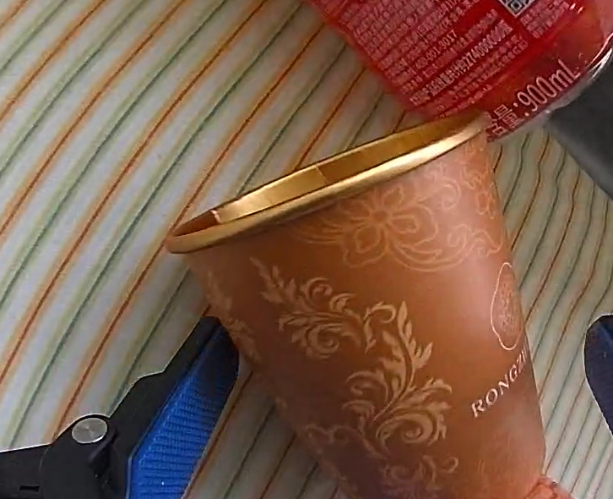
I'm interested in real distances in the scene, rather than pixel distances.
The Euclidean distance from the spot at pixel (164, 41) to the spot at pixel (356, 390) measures 106 millimeters.
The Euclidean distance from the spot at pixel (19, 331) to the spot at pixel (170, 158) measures 61 millimeters.
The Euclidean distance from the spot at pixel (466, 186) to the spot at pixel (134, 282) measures 87 millimeters.
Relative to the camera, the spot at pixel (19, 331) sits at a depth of 118 millimeters.
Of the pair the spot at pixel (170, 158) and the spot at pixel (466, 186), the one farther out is the spot at pixel (170, 158).
